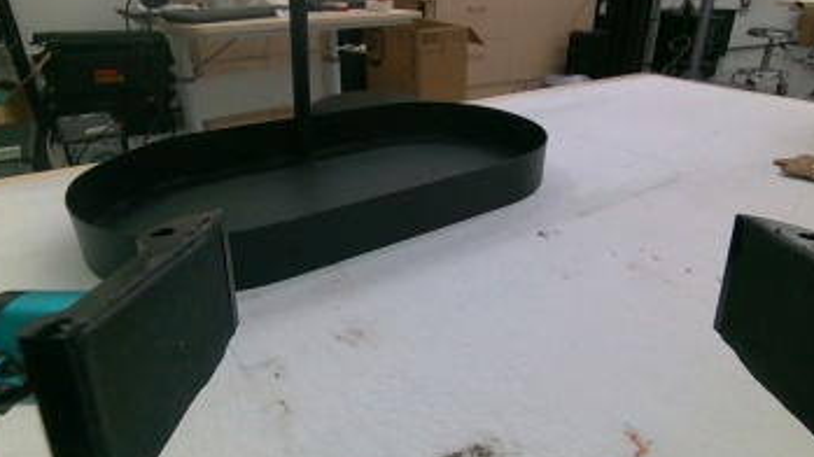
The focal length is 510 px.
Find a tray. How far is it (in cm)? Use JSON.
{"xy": [330, 187], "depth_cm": 33.5}
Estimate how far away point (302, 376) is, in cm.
18.0
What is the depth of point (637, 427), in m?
0.162
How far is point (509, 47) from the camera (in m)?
3.350
